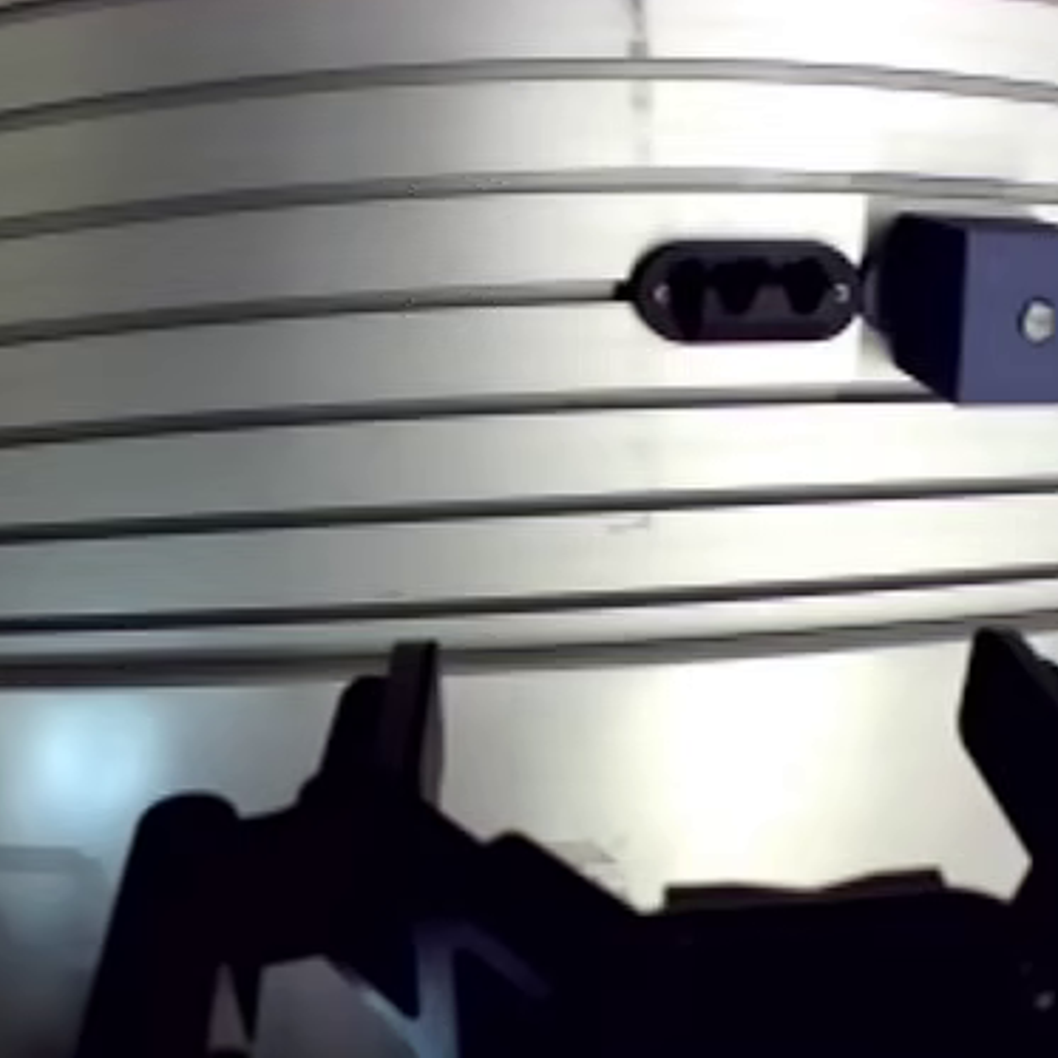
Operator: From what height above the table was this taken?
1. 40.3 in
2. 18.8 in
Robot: 2
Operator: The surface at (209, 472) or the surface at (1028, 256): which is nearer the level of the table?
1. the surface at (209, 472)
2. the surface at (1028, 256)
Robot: 1
